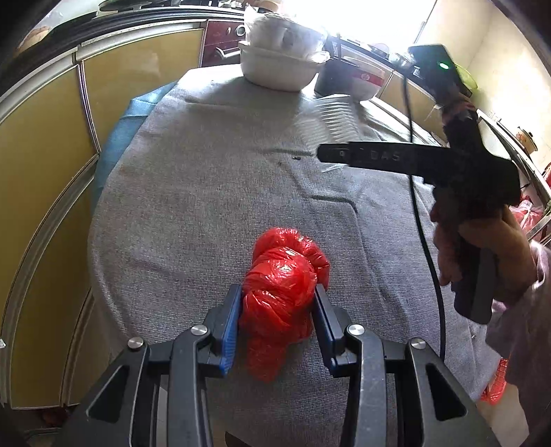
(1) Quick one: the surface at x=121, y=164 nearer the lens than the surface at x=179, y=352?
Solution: No
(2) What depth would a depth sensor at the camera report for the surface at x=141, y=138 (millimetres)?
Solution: Approximately 190 mm
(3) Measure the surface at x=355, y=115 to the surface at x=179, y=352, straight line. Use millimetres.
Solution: Approximately 481 mm
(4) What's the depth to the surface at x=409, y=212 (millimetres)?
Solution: Approximately 241 mm
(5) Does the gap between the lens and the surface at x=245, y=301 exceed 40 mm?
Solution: Yes
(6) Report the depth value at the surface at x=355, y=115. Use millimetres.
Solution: Approximately 394 mm
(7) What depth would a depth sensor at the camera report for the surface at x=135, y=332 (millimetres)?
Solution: Approximately 98 mm
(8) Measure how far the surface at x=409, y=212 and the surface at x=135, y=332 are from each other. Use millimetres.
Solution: Approximately 310 mm
